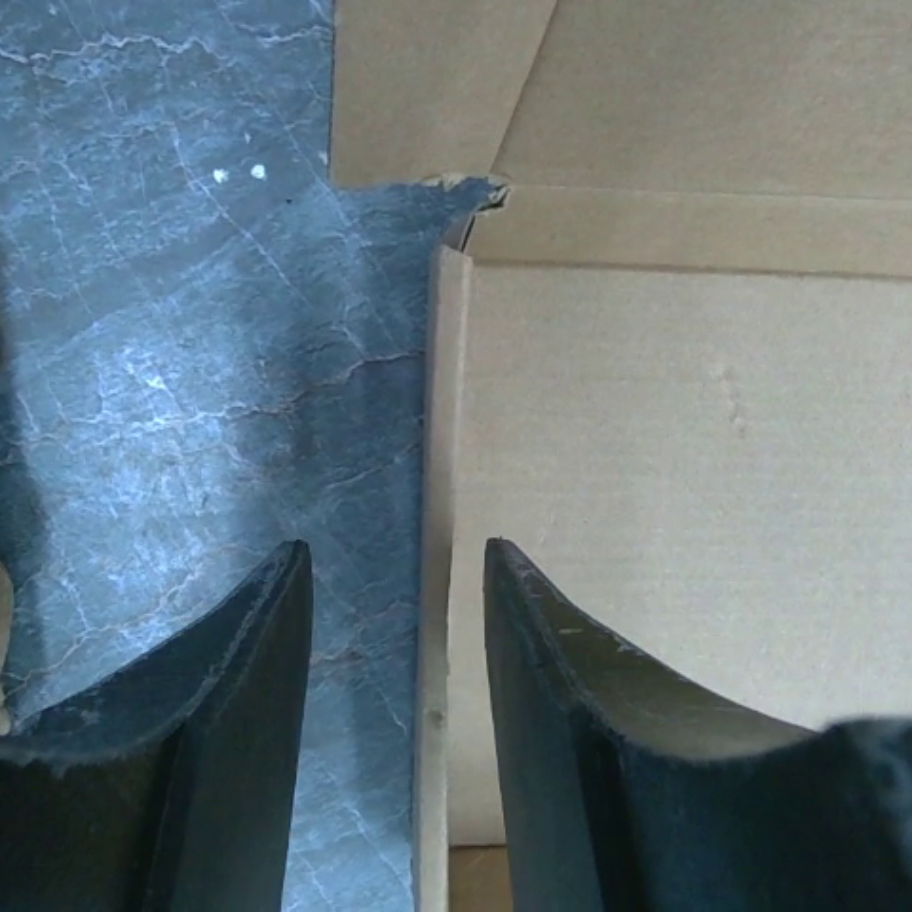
Would a 0.03 metres advance of the TCP along its approach vector fall short of the cardboard at (816, 361)? Reply YES or NO.
YES
Does the cardboard at (816, 361) lie left or right of the jaws?
Right, that's it.
